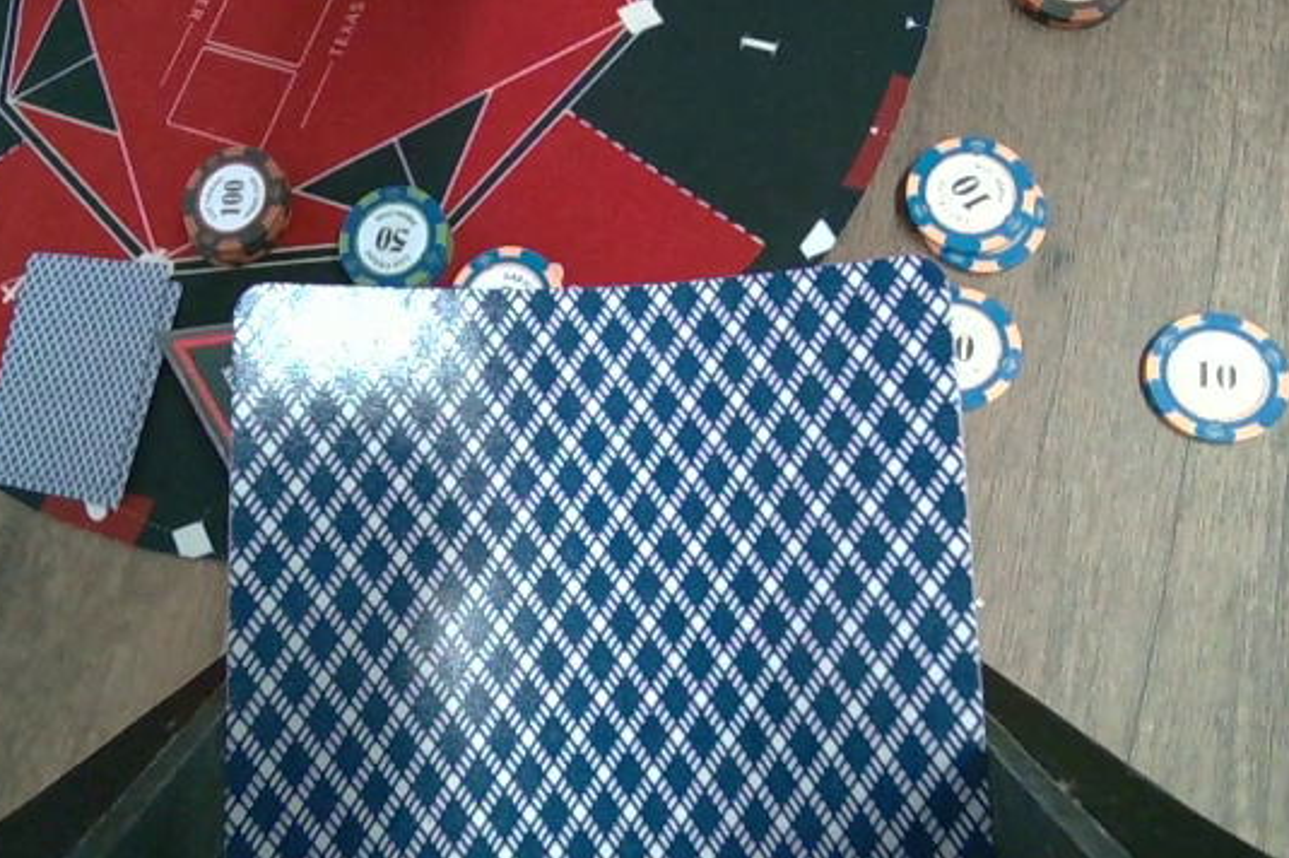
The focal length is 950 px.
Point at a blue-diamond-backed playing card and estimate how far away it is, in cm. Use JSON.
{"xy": [605, 635], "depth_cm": 7.4}
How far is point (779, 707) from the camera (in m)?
0.07
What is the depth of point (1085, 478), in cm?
28.5
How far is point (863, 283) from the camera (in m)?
0.08
